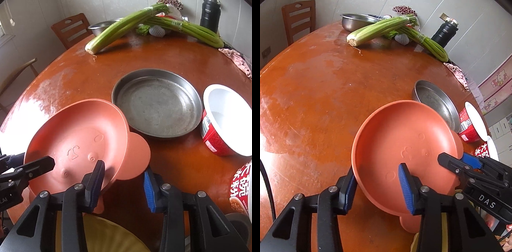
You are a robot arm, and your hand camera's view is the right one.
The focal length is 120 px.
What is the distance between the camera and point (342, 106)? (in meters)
0.158
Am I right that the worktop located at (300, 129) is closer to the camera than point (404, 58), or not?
Yes
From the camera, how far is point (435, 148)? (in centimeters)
16.3
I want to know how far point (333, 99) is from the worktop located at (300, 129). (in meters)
0.065
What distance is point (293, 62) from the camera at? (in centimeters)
16.2
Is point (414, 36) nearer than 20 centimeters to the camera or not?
No
